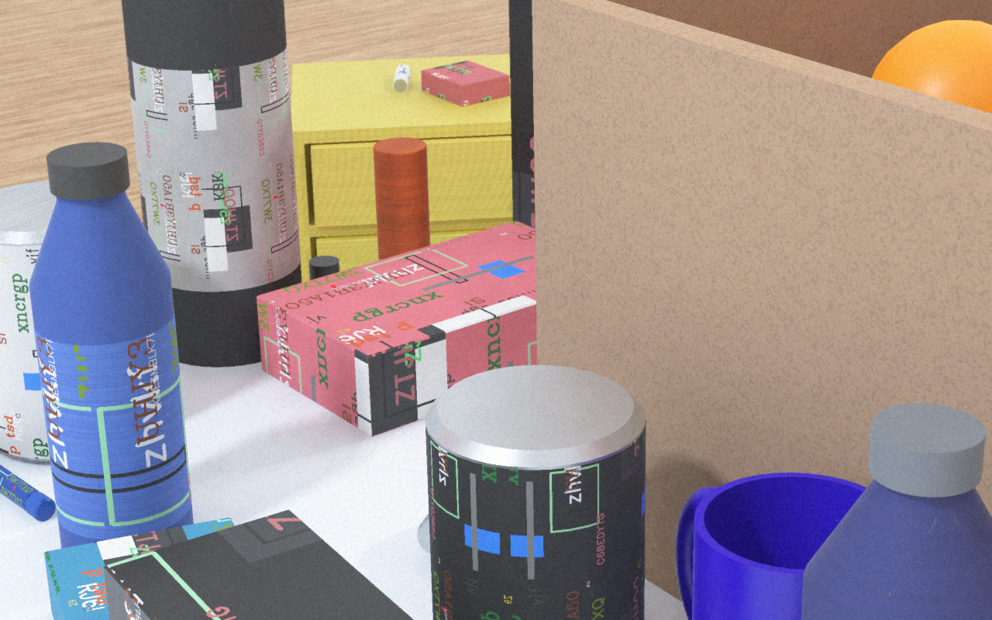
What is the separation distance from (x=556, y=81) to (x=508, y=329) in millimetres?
207

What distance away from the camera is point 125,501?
2.498 feet

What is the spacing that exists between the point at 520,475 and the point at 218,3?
35.3 centimetres

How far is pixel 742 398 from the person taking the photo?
68.3cm

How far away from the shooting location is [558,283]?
2.492 ft

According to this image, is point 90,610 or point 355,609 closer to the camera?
point 355,609

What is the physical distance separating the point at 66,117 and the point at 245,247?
11.382 ft

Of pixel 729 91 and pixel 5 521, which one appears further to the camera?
pixel 5 521

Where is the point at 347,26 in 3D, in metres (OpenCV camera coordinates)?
(-0.378, -0.722, 4.958)

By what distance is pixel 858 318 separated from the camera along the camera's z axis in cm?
62.5

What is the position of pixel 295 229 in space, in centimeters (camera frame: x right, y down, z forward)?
(-9.9, -4.0, 96.0)

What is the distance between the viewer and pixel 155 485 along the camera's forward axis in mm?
765

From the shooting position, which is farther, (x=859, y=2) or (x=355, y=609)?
(x=859, y=2)

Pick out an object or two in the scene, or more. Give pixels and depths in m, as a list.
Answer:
- bottle (108,356): 0.737 m
- cylinder (401,195): 1.018 m

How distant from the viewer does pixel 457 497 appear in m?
0.636

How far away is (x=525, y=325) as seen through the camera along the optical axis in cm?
91.7

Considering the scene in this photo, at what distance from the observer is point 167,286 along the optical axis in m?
0.750

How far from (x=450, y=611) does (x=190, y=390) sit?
0.308 m
